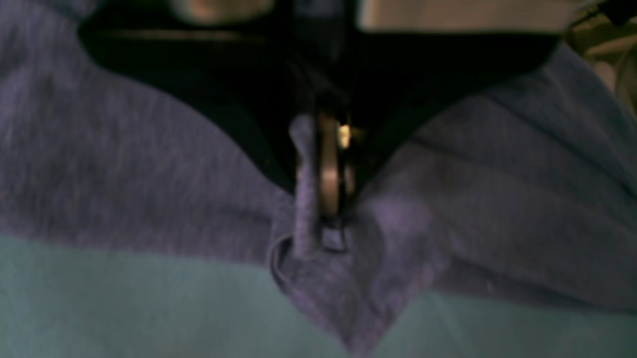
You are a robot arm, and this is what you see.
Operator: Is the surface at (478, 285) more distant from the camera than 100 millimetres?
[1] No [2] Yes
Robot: 2
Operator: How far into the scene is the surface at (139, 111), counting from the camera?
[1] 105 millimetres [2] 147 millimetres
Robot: 1
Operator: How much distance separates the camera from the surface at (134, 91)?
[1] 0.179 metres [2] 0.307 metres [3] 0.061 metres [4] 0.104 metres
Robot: 4
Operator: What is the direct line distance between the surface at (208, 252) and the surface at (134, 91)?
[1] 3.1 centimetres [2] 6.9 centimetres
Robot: 2
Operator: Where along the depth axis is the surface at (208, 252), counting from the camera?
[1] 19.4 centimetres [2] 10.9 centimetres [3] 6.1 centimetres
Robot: 2
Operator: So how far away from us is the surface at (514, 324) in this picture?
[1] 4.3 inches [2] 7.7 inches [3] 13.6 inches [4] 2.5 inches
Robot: 2
